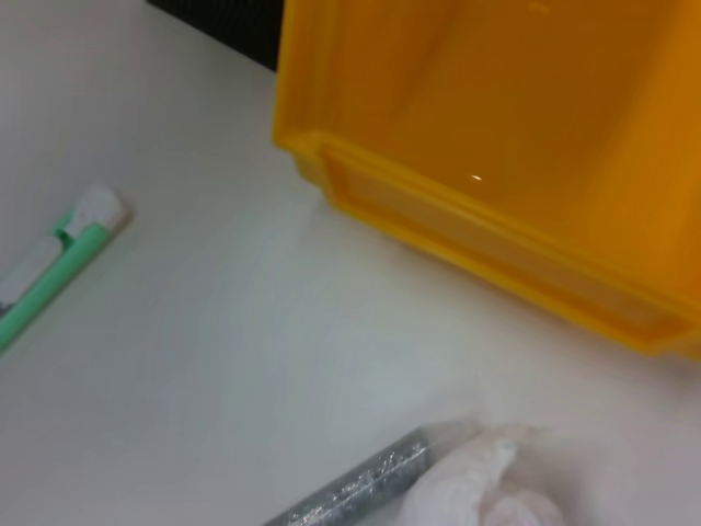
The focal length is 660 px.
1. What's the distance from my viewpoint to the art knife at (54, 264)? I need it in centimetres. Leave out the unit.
23.4
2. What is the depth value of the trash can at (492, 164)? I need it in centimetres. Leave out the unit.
24.6
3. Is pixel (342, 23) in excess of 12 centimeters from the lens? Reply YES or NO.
YES.
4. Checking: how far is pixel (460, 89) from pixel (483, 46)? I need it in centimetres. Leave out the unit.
2.1
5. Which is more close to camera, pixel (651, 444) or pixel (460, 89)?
pixel (651, 444)
